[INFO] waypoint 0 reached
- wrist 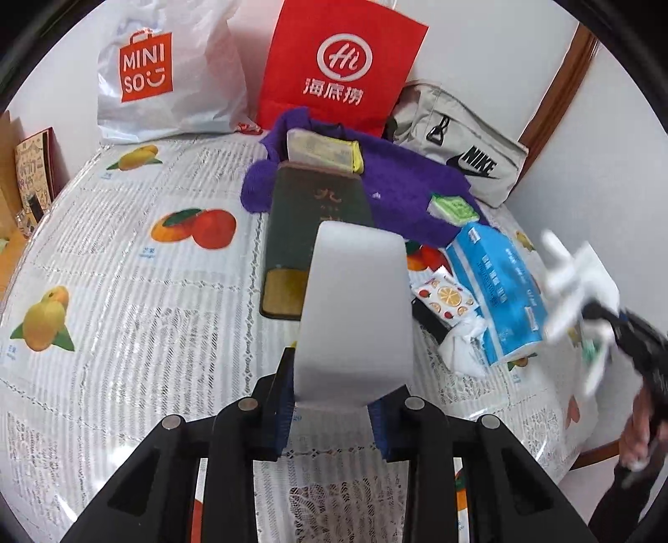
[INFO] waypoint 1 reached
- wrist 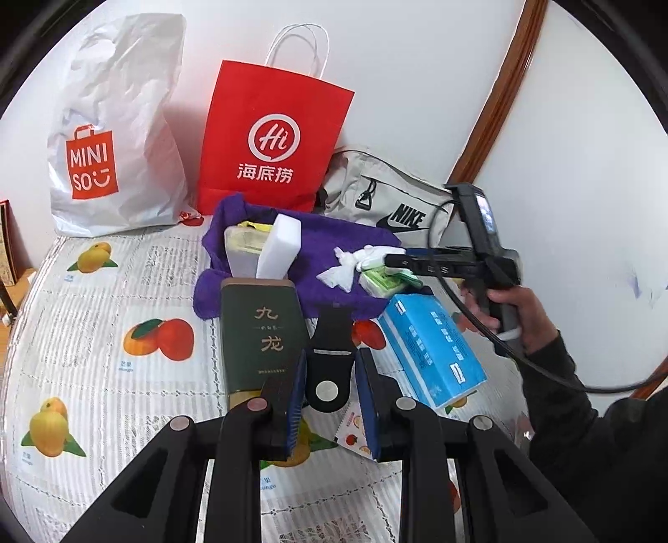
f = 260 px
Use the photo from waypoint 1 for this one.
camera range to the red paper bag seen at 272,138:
35.3 cm
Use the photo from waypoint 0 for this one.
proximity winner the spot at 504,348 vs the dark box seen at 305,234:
The dark box seen at 305,234
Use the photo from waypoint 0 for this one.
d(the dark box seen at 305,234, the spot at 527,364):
30.2 cm
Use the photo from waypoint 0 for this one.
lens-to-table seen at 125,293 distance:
15.5 cm
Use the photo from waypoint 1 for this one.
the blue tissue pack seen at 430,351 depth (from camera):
27.9 cm
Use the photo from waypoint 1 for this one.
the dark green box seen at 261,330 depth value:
21.1 cm
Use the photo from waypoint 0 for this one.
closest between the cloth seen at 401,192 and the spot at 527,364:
The spot at 527,364
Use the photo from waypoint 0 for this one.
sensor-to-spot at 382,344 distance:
5.8 cm
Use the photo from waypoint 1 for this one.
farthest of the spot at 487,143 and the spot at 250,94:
The spot at 487,143
